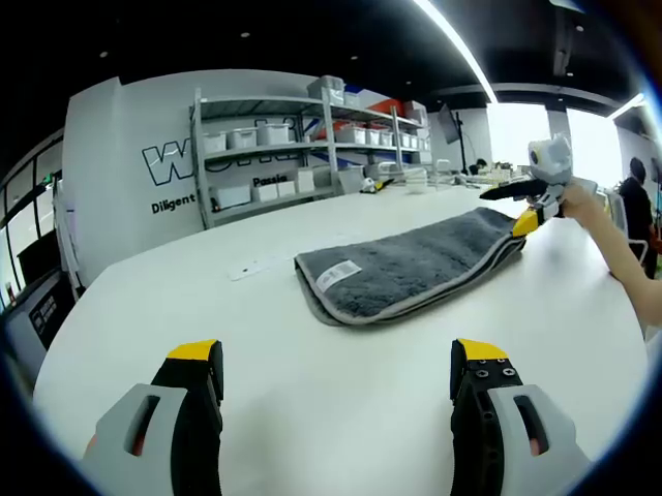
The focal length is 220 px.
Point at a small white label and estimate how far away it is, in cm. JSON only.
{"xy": [341, 271], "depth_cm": 24.8}
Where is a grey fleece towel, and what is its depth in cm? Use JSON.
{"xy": [373, 281], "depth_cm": 22.3}
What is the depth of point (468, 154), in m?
5.194
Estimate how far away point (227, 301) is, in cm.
25.9
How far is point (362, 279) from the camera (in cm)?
22.9
